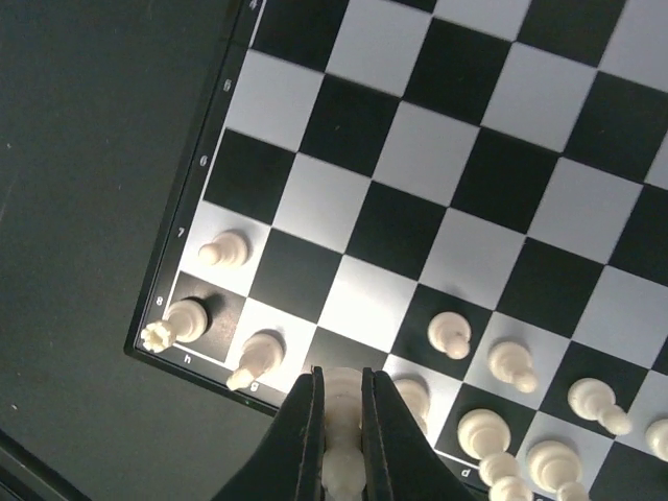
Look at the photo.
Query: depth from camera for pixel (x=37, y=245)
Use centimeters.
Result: 19.7 centimeters
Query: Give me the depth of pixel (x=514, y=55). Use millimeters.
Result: 149 millimeters
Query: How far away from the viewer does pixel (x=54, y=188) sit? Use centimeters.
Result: 19.3 centimeters
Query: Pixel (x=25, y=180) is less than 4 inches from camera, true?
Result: no
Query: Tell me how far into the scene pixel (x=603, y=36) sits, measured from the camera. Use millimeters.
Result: 145 millimeters
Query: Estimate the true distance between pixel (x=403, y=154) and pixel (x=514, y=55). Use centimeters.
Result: 5.3 centimeters
